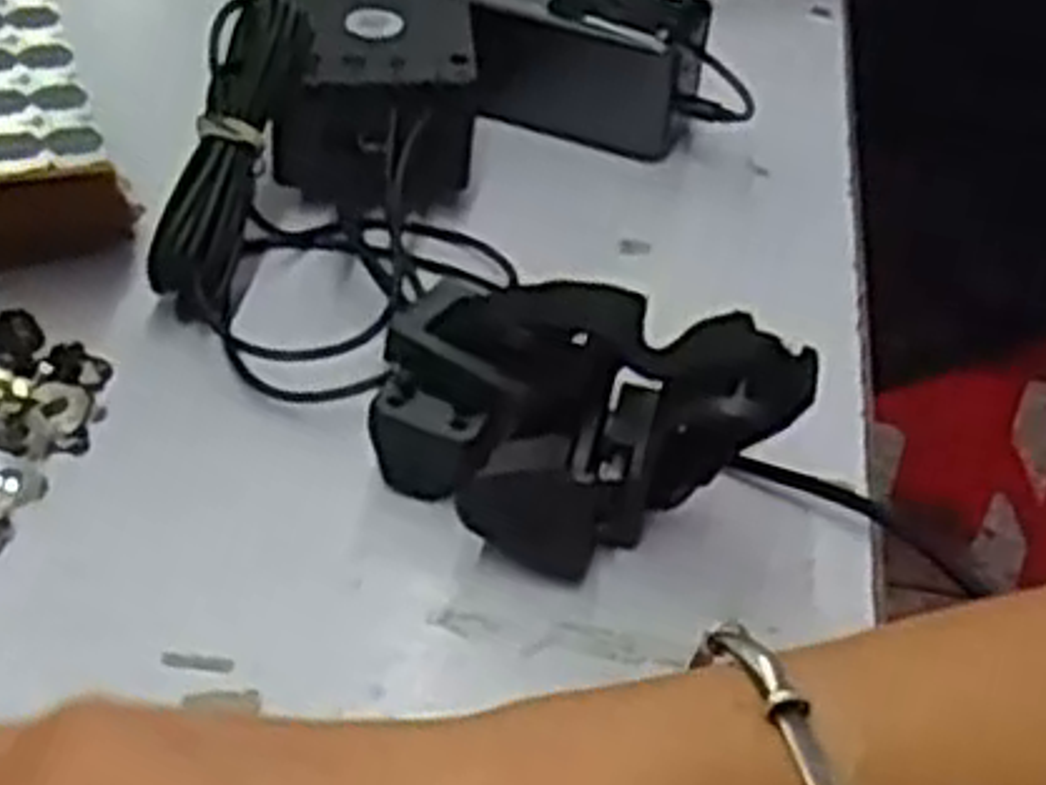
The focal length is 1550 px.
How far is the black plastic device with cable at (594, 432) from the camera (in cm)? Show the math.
Edges: (370, 402), (813, 402)
Actual span ≈ 12.5 cm
Span in pixels = 813 − 370 = 443 px
Depth = focal length × actual span / span in pixels = 1550 × 12.5 / 443 = 43.7 cm
